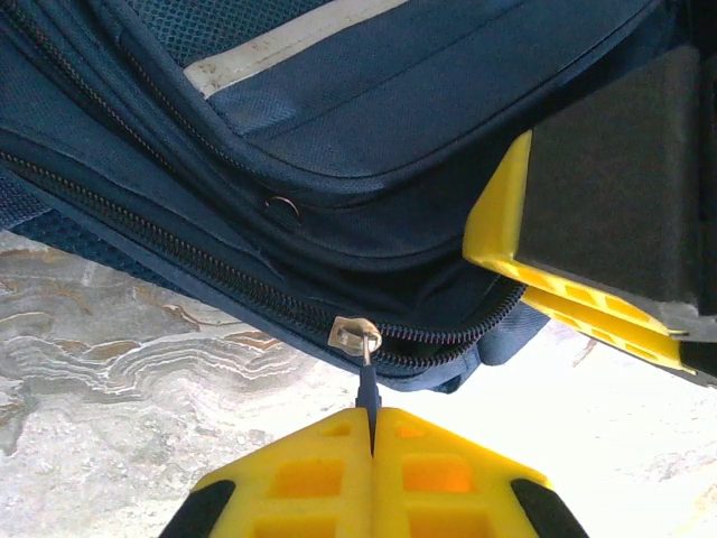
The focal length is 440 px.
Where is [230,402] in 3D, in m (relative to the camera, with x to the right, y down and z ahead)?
(-0.051, 0.051, 0.167)

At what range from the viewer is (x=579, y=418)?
8.87 inches

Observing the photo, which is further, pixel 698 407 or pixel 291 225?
pixel 698 407

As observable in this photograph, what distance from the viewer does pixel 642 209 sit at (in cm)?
8.5

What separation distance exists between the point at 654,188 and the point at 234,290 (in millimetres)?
110

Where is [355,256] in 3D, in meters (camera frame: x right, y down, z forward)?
(-0.003, -0.004, 0.146)

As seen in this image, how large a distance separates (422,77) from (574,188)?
0.293ft

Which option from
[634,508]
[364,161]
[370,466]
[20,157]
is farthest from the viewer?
[634,508]

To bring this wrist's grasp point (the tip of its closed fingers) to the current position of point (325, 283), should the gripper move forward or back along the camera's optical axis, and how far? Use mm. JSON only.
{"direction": "forward", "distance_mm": 53}

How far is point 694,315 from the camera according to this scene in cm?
7.8

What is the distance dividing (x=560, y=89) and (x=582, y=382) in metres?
0.146

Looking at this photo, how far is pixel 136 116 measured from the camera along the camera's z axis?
0.128m

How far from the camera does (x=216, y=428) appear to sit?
0.540ft

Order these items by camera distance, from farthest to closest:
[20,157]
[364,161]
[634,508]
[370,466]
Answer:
1. [634,508]
2. [364,161]
3. [20,157]
4. [370,466]

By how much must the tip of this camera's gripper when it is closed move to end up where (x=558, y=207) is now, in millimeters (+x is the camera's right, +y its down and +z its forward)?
(43, -49, 8)

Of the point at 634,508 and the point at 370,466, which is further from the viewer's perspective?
the point at 634,508

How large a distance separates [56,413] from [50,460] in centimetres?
1.5

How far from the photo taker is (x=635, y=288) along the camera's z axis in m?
0.082

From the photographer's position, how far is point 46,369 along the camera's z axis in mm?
147

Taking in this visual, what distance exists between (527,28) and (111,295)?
0.192m

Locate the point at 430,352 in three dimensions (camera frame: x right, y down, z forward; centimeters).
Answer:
(2.0, 2.4, 12.9)

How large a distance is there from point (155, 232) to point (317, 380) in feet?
0.290

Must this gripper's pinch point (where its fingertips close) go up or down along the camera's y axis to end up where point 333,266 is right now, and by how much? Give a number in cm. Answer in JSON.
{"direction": "up", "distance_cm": 3.6}

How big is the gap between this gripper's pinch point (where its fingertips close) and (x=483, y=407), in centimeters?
12.9

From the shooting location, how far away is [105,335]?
0.155 metres

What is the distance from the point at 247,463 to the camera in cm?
6.8
